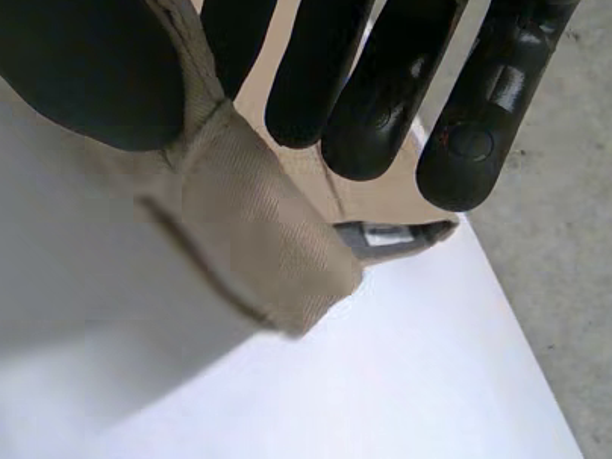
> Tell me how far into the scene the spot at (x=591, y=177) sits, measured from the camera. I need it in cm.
It's roughly 60.0 cm from the lens.
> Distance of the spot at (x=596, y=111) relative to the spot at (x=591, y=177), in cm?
That's roughly 6.5 cm.
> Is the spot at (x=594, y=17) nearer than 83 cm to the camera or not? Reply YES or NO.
YES
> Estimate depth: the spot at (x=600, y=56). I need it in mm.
I'd say 574 mm.
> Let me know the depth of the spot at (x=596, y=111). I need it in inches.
Estimated at 23.0 in.
